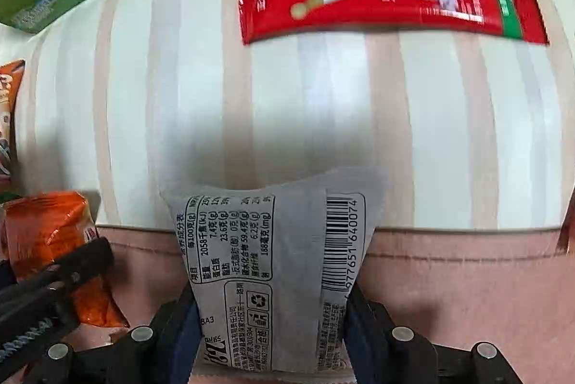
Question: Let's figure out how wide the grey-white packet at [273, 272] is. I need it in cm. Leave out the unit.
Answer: 6.0

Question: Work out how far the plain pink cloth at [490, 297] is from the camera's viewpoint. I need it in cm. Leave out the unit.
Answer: 8.8

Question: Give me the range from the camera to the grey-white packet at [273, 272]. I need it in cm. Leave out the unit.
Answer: 9.8

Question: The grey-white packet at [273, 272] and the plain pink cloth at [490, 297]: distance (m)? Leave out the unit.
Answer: 0.087

